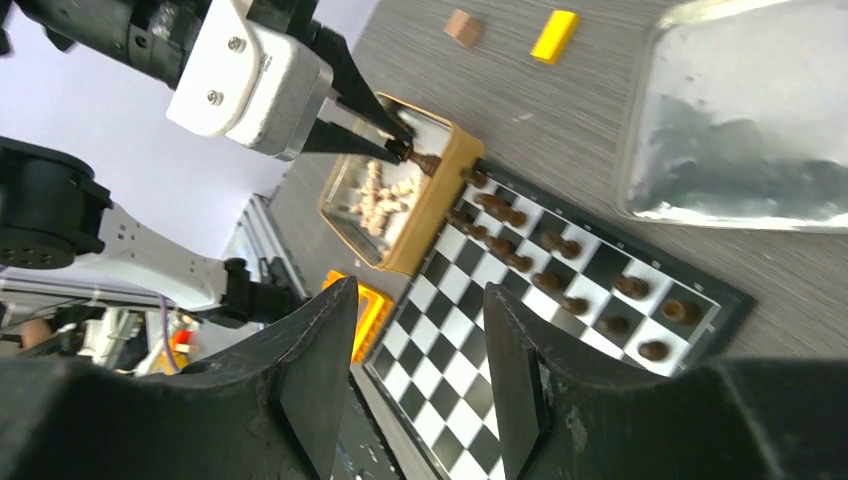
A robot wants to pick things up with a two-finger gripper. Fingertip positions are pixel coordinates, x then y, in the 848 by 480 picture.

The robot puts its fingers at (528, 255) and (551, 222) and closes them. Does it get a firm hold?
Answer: No

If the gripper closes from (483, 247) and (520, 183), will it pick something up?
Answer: No

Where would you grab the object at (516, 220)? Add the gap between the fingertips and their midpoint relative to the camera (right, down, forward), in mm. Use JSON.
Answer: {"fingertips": [[495, 226], [515, 194]], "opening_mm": 36, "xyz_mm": [76, -30, 419]}

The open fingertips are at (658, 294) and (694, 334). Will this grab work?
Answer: Yes

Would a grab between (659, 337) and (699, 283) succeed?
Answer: Yes

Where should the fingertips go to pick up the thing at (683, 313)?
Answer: [[667, 335], [690, 286]]

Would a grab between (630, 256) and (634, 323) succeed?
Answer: Yes

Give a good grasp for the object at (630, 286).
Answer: [[623, 310], [645, 265]]

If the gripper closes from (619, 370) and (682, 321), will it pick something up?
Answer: No

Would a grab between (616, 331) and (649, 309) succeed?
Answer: No

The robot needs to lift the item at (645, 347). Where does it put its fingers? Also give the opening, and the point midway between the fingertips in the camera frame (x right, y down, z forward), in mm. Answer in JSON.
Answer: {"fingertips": [[631, 361], [673, 338]], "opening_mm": 34, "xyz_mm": [161, 78, 306]}

